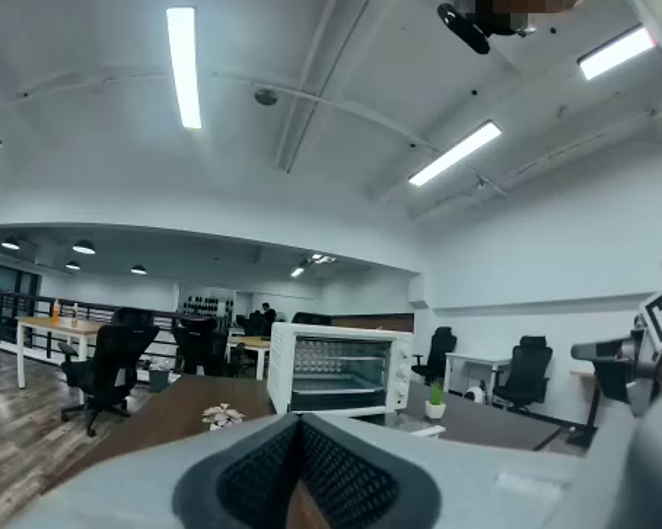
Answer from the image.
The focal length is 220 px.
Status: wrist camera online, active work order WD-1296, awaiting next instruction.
Is the separation between the ornament seen at (225,416) and the camera under 0.56 metres? (yes/no) Answer: Yes
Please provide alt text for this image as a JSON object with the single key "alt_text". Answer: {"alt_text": "Wide-angle view of a white countertop oven on a brown table in an office with black chairs and ceiling lights"}
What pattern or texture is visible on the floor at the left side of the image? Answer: The floor has a wood-grain plank pattern in mixed brown and greyish tones.
In this picture, how far from the camera is the spot at (441,283)? Answer: About 3.67 metres
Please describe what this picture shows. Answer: The picture shows a wide-angle view of an office-like room with a white countertop oven on a dark brown table, small decorative items beside it, black office chairs, desks, and bright ceiling lights, with part of a gripper in the foreground.
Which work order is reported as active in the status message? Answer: WD-1296
